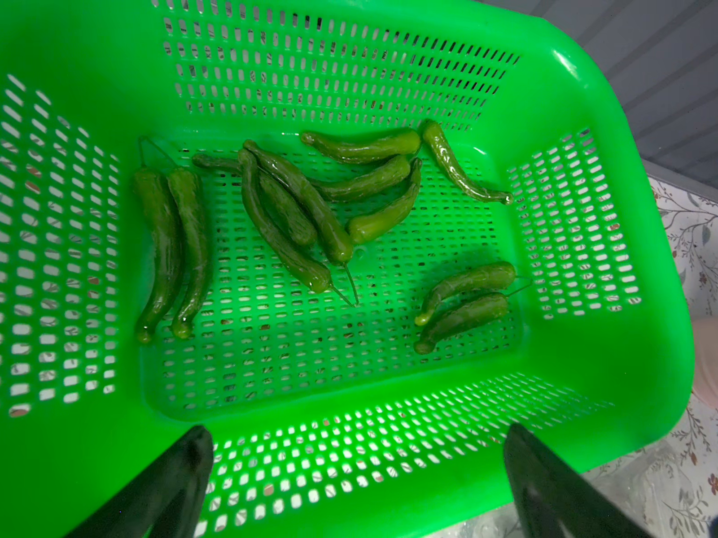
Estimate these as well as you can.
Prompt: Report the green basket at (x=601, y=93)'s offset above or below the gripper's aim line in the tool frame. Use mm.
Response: 96 mm up

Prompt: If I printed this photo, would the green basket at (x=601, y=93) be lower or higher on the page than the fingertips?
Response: higher

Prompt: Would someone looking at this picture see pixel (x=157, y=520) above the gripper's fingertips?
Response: no

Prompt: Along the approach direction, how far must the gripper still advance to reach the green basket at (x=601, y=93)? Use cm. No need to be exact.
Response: 19 cm

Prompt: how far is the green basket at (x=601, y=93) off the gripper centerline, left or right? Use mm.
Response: 184 mm right

